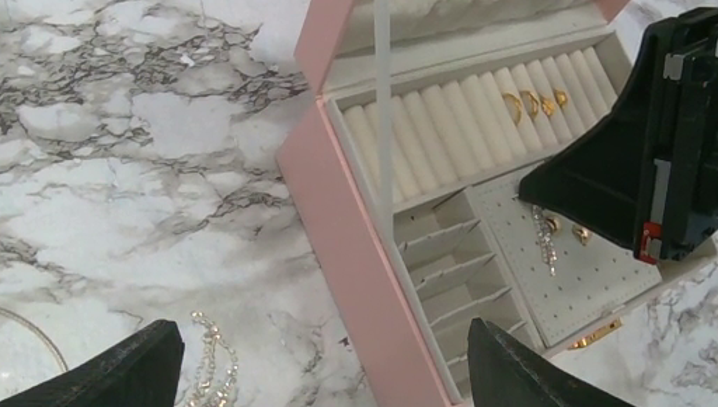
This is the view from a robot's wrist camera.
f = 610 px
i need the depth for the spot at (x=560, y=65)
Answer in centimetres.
40.6 centimetres.
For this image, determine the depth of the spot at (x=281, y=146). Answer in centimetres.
36.5 centimetres.
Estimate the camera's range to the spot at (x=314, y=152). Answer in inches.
13.0 inches.
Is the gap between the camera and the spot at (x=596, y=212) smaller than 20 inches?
Yes.
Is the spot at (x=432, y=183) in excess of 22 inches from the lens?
No.
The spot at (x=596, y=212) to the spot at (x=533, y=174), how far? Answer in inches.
1.6 inches.
